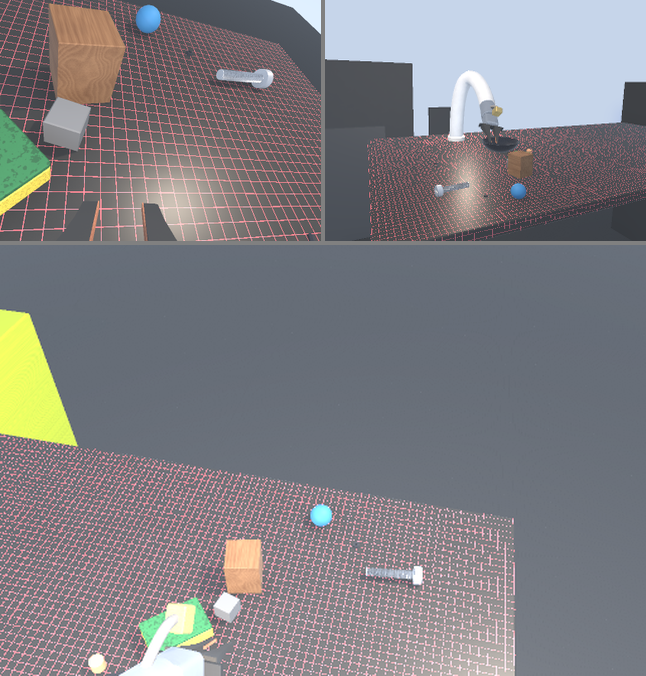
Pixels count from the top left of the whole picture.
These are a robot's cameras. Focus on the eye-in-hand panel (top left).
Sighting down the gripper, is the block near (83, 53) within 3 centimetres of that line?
no

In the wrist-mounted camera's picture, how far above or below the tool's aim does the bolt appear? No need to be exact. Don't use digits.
five centimetres up

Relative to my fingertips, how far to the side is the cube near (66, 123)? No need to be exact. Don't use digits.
five centimetres left

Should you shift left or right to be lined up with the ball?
right

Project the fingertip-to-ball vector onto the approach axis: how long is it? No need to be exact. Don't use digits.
twenty-seven centimetres

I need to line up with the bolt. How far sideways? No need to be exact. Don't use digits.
twenty-one centimetres right

